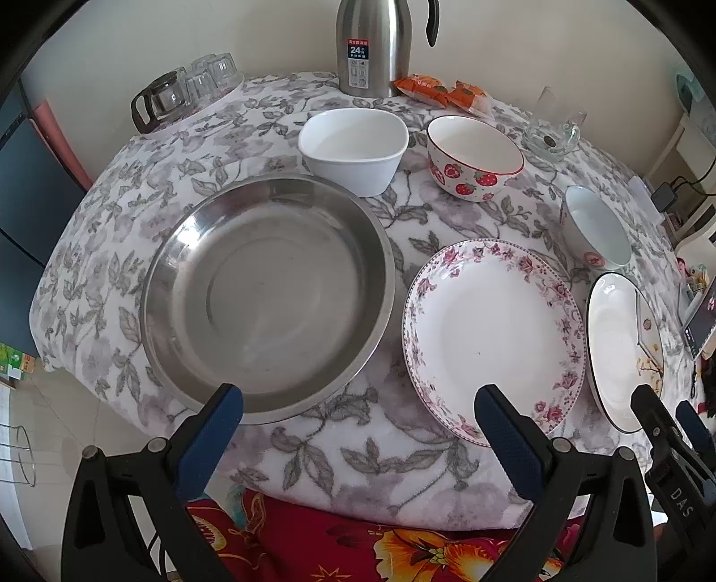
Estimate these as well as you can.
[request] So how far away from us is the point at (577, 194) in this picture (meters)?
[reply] Depth: 0.233 m.
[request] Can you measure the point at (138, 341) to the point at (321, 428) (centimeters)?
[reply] That's roughly 21.1 cm.
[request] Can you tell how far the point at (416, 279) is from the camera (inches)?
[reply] The point at (416, 279) sits about 8.2 in away.
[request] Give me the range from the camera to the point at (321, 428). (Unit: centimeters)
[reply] Somewhere near 19.5 cm.
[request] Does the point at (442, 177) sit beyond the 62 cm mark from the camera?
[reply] No.
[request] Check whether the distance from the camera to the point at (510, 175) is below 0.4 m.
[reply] Yes.
